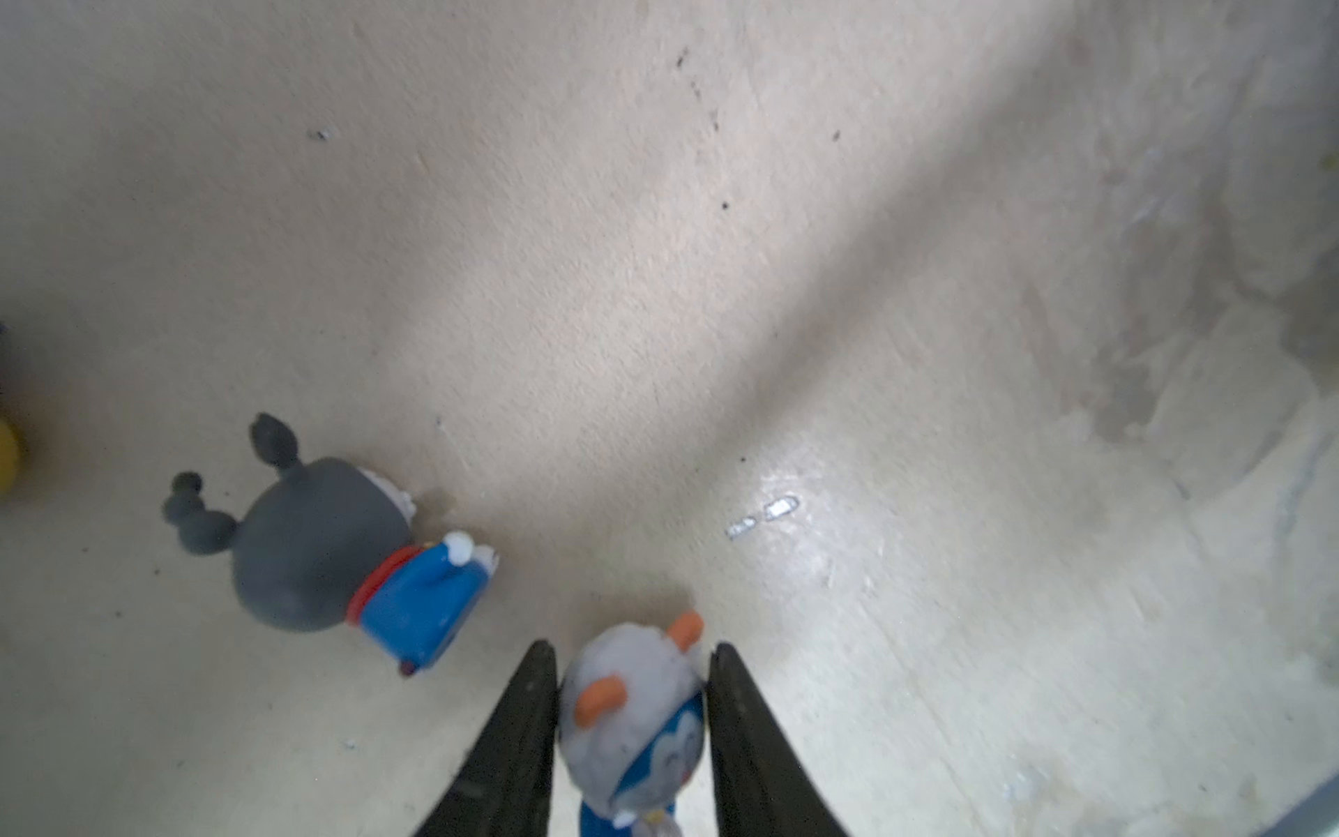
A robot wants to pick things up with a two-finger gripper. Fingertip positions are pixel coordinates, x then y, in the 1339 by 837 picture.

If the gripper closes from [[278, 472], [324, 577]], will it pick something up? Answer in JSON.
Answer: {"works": false, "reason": "too_narrow"}

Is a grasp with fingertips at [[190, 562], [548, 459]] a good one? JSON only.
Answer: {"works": true}

